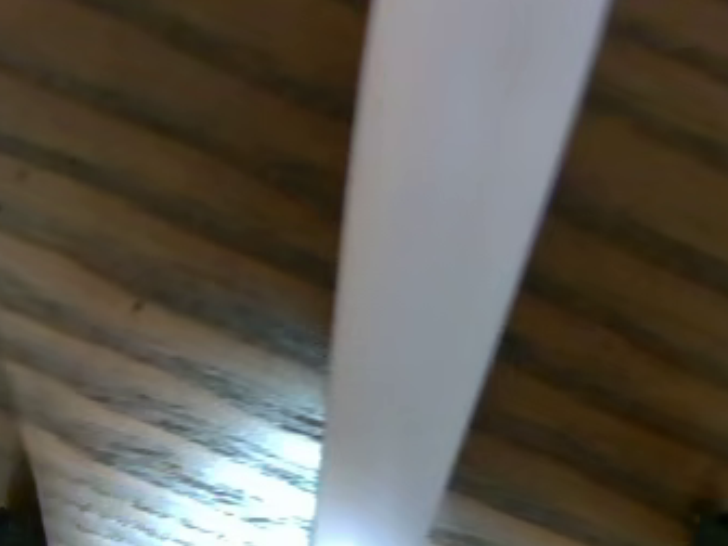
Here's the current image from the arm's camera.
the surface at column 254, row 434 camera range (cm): 9.0
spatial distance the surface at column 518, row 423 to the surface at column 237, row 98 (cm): 5.3
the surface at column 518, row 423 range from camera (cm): 9.0
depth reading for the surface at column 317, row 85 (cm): 7.7
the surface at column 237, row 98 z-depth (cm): 7.8
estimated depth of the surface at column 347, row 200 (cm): 8.1
